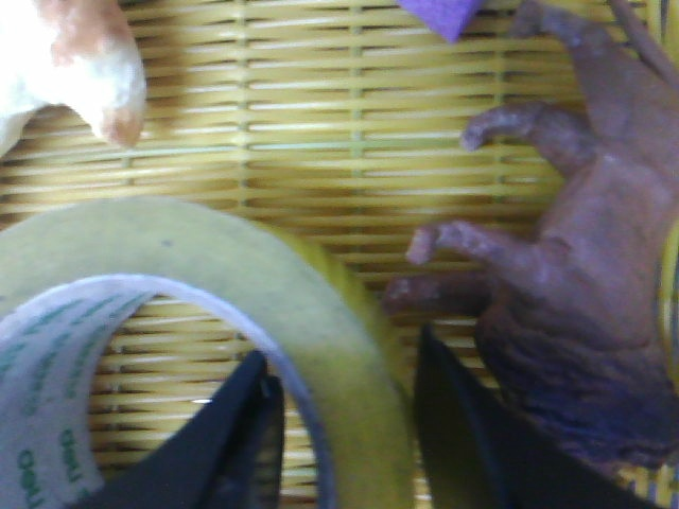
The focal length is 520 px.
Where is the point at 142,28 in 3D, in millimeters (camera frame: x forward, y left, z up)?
(148, 54, 60)

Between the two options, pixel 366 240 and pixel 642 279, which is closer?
pixel 642 279

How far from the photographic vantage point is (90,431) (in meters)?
0.153

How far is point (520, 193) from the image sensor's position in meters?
0.141

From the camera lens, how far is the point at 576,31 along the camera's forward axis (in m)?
0.118

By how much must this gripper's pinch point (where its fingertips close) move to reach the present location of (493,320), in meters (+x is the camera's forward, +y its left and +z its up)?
(0.007, -0.034, 0.013)

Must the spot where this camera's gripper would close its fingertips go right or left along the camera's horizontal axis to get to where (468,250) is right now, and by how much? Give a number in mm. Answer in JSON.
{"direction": "right", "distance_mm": 27}

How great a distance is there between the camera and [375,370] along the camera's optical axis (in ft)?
0.305

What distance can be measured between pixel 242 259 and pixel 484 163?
0.078 m

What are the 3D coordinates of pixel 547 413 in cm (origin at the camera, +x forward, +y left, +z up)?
(11.9, -4.8, -3.9)

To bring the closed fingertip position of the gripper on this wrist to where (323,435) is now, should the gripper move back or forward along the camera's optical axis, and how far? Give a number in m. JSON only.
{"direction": "back", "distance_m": 0.024}

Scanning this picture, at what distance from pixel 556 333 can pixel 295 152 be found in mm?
82

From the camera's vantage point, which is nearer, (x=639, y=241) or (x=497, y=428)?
(x=497, y=428)

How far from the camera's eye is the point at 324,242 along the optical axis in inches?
5.79

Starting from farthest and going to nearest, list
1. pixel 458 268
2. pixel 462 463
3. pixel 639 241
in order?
pixel 458 268, pixel 639 241, pixel 462 463

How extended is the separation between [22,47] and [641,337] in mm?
148

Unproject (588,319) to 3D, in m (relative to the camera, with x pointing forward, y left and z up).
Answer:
(0.113, -0.054, -0.017)

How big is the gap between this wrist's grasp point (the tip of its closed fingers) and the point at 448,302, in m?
0.036

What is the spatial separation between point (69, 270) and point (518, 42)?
122mm

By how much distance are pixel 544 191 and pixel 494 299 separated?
3.6 centimetres

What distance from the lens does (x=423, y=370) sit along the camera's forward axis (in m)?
0.100

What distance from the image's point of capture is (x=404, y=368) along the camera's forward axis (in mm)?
107

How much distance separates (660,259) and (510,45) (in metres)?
0.067

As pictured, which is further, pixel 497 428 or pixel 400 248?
pixel 400 248

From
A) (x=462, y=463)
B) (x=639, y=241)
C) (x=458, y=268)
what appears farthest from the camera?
(x=458, y=268)

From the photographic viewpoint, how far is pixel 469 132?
13.5 centimetres

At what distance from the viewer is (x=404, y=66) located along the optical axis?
0.145 meters
